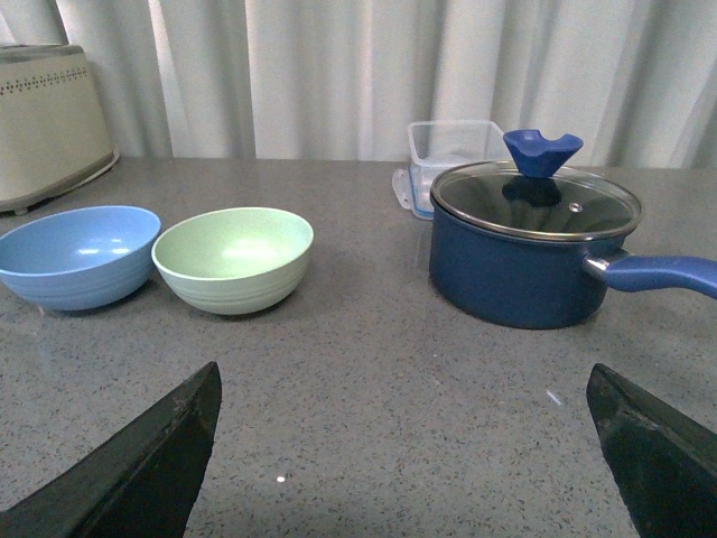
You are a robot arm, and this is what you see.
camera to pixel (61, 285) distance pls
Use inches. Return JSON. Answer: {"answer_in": 13.3}
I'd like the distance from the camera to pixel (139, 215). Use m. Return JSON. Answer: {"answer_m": 0.441}
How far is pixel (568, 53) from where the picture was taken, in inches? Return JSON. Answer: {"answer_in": 26.1}
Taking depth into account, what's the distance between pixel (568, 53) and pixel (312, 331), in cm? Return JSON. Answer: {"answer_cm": 59.6}
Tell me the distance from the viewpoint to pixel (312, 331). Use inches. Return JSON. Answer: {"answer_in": 14.4}
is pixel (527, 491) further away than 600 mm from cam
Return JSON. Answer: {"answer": false}
